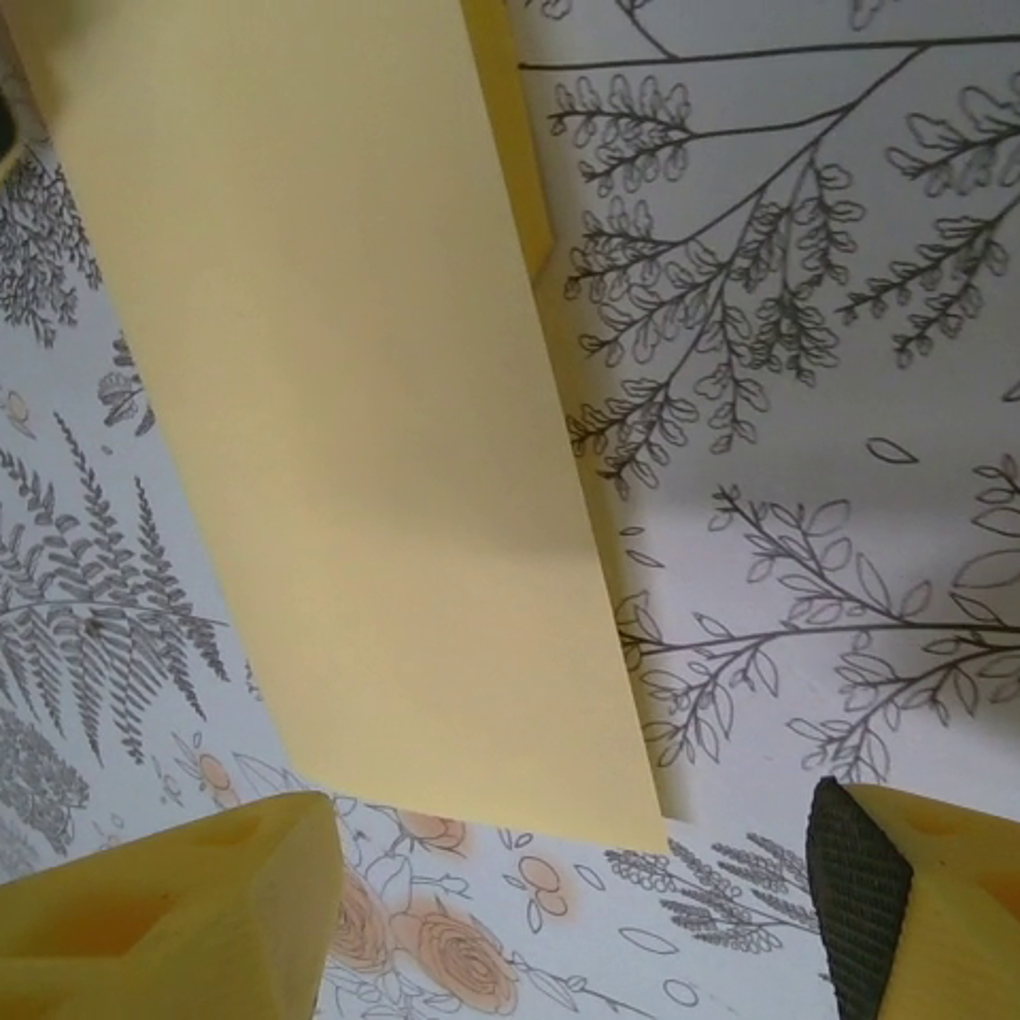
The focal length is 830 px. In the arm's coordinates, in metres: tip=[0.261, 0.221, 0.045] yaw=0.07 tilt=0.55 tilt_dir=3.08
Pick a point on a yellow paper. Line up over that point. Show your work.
Yellow paper: at (281, 160)
Spot straight below the gripper: (702, 677)
Offset right in the image ≈ -0.067 m
Offset up in the image ≈ 0.072 m
Image right, in the arm's axes = (cos(yaw), sin(yaw)) = (cos(0.07), sin(0.07)) = (0.998, 0.070)
Image up, in the arm's axes = (-sin(yaw), cos(yaw)) = (-0.070, 0.998)
Move = offset right · image right + offset up · image up = -0.067 · (0.998, 0.070) + 0.072 · (-0.070, 0.998) = (-0.072, 0.067) m
Target = tip + move = (0.261, 0.221) + (-0.072, 0.067) = (0.189, 0.288) m
Length of the move = √((-0.072)² + 0.067²) = 0.098 m
Lined up before moving (within 0.02 m)? 0.098 ≥ 0.02, so no
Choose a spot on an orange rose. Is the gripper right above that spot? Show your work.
Orange rose: at (462, 957)
Spot straight below the gripper: (702, 677)
Offset right in the image ≈ -0.051 m
Offset up in the image ≈ -0.089 m
Image right, in the arm's axes = (cos(yaw), sin(yaw)) = (cos(0.07), sin(0.07)) = (0.998, 0.070)
Image up, in the arm's axes = (-sin(yaw), cos(yaw)) = (-0.070, 0.998)
Move = offset right · image right + offset up · image up = -0.051 · (0.998, 0.070) + (-0.089) · (-0.070, 0.998) = (-0.045, -0.092) m
Target = tip + move = (0.261, 0.221) + (-0.045, -0.092) = (0.216, 0.129) m
Length of the move = √((-0.045)² + (-0.092)²) = 0.102 m
Lined up (within 0.02 m)? 0.102 ≥ 0.02, so no
